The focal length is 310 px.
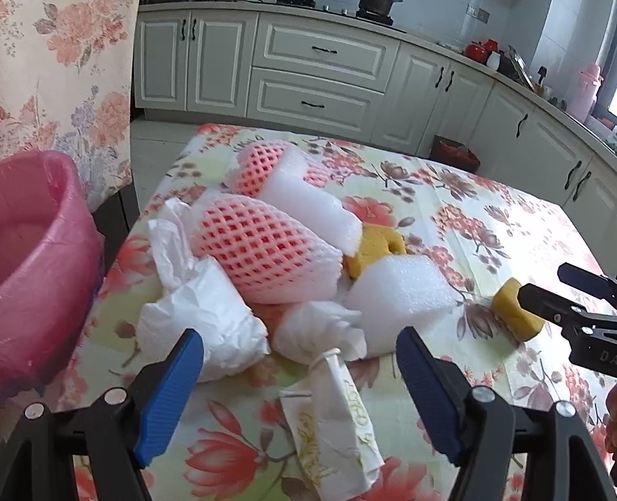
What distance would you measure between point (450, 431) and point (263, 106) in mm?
1802

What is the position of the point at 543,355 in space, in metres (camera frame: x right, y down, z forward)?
(0.269, 0.117, 0.266)

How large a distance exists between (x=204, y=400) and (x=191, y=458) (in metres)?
0.045

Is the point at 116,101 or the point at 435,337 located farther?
the point at 116,101

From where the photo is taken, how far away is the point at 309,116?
164.6 cm

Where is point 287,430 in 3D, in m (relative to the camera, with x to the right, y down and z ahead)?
(-0.014, 0.124, 0.189)

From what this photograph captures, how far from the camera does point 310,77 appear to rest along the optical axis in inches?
58.44

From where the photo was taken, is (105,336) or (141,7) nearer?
(105,336)

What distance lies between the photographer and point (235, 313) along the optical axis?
19.0 centimetres

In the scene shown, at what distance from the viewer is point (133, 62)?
4.619 feet

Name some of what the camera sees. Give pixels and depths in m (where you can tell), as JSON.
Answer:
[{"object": "long white foam strip", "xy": [307, 199], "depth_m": 0.244}, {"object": "floral-clothed bench", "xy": [495, 224], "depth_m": 0.425}, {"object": "flattened printed paper packet", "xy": [338, 427], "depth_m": 0.152}, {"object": "yellow ring-shaped sponge", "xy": [376, 247]}, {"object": "crumpled white plastic bag", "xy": [201, 316], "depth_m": 0.172}, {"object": "knotted white tissue wad", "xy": [318, 331], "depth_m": 0.197}]

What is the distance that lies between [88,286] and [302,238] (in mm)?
204

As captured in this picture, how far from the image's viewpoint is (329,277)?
0.704 feet

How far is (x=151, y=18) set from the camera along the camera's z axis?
1223 millimetres

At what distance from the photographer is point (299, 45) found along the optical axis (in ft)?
4.469

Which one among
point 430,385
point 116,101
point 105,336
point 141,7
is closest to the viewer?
point 430,385

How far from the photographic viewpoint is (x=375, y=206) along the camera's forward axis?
386 millimetres

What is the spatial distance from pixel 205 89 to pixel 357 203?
5.245 feet
